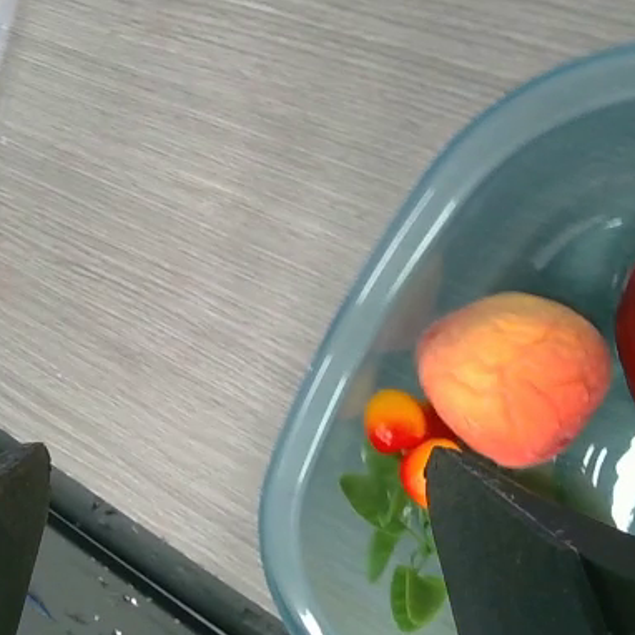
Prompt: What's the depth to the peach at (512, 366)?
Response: About 220 millimeters

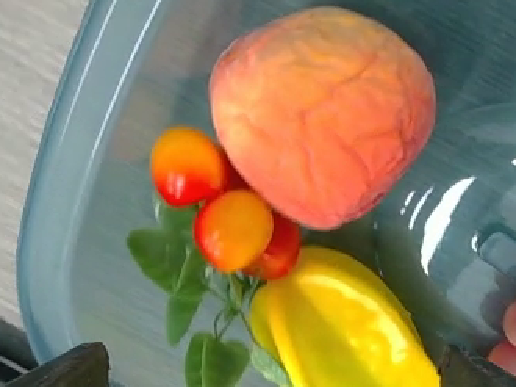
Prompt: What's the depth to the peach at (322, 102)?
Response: About 163 millimeters

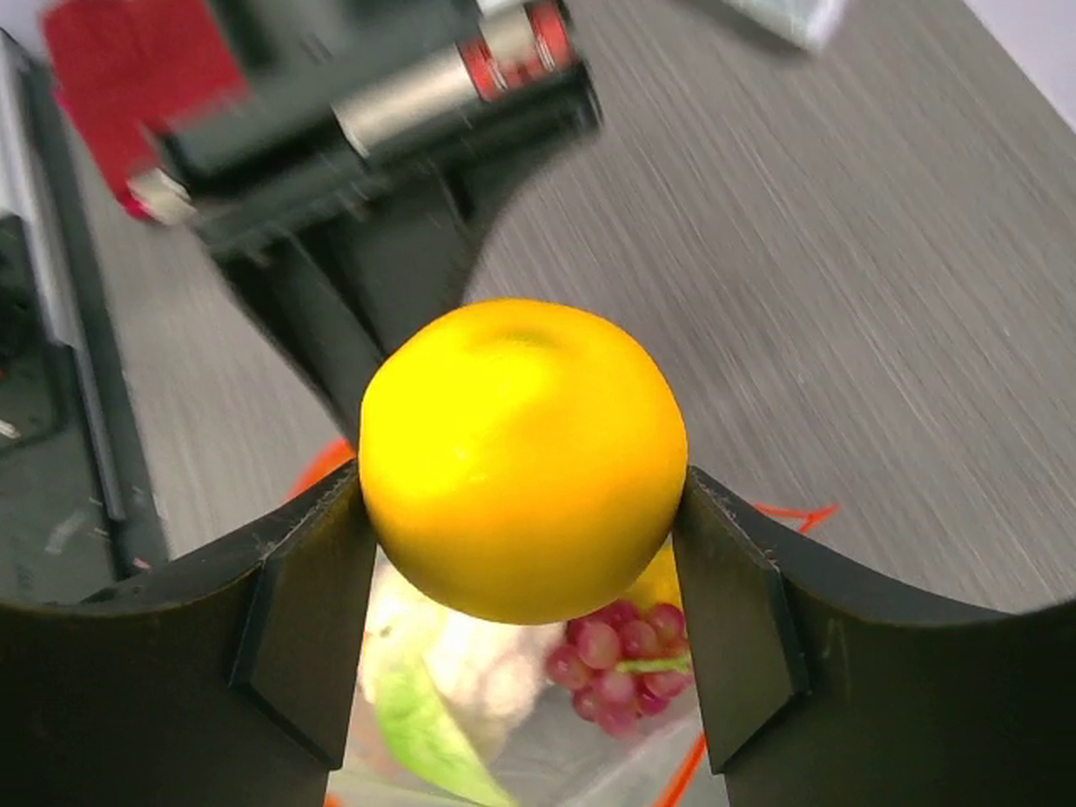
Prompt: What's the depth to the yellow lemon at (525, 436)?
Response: About 109 millimeters

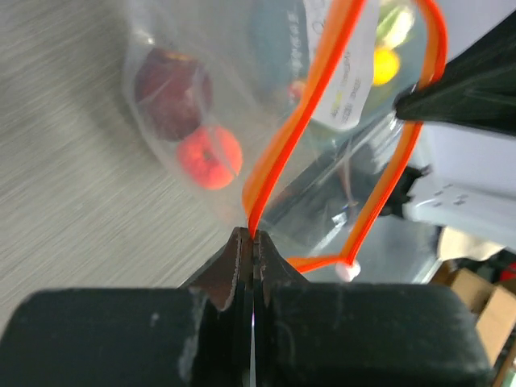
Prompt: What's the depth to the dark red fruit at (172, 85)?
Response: About 383 millimeters

